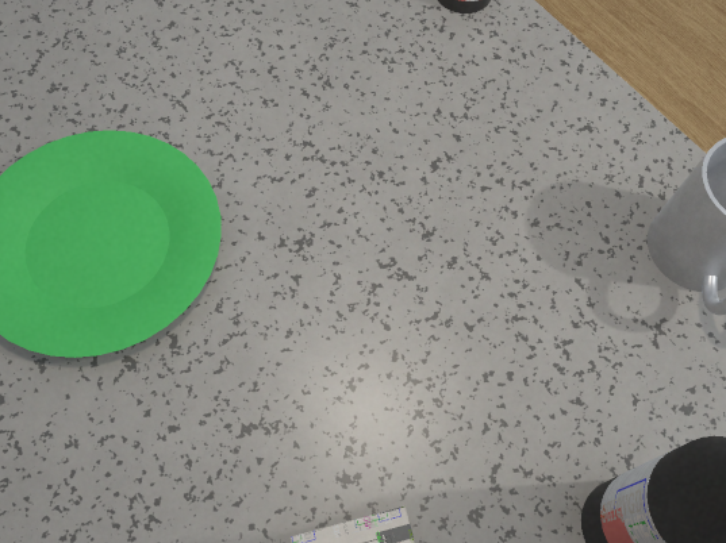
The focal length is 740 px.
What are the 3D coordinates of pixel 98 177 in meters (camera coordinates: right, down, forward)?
(-0.206, -0.073, 0.573)

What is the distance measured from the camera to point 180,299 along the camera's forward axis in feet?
1.723

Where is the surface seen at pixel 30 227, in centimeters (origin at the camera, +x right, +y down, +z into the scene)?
(-25.0, -3.3, 55.5)

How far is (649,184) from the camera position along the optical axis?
1.938 ft

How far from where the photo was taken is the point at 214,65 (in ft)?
2.059

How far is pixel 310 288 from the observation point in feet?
1.791

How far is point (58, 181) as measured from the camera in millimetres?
568

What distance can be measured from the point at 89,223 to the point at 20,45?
7.66 inches

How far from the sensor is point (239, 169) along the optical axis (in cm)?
58.6

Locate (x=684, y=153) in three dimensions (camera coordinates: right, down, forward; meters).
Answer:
(0.264, -0.097, 0.604)

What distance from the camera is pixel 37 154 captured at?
0.570 m

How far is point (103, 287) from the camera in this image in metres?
0.538

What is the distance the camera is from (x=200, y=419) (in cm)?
50.4
